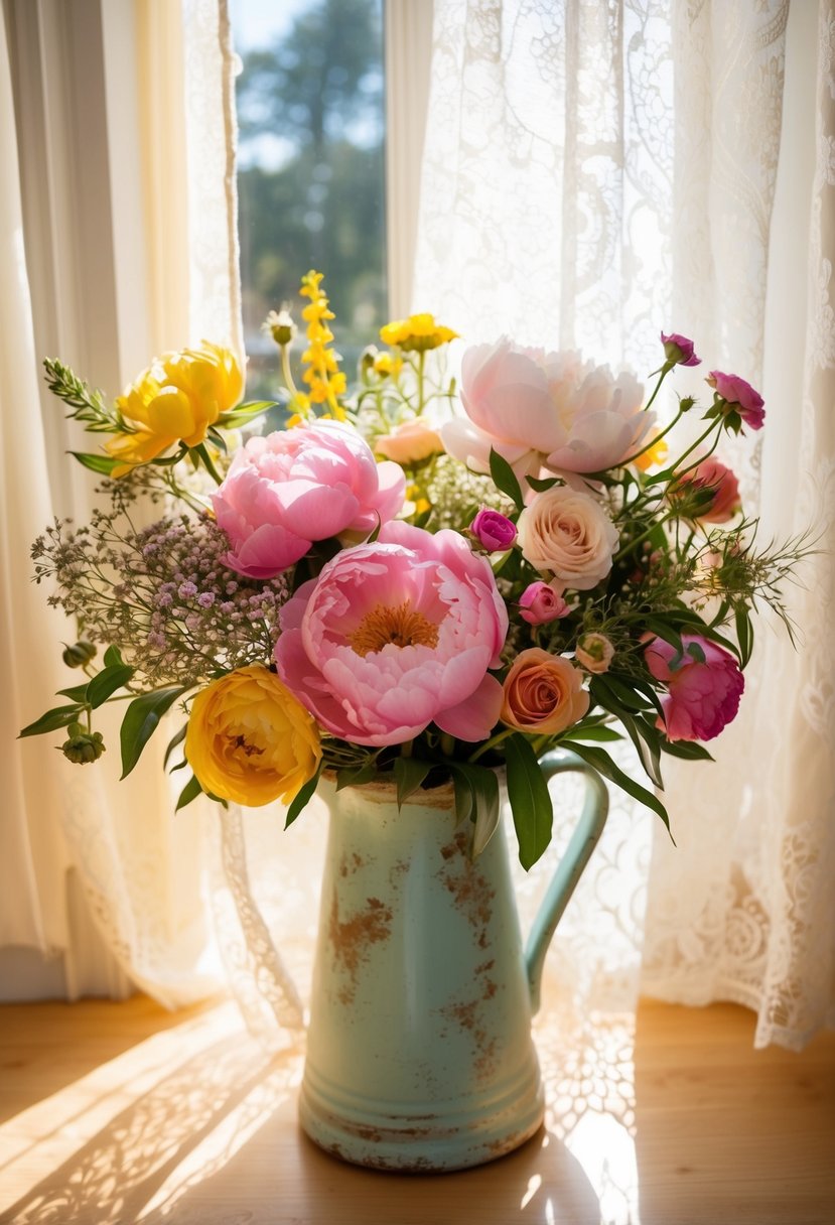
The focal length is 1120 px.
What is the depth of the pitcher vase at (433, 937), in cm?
85.3
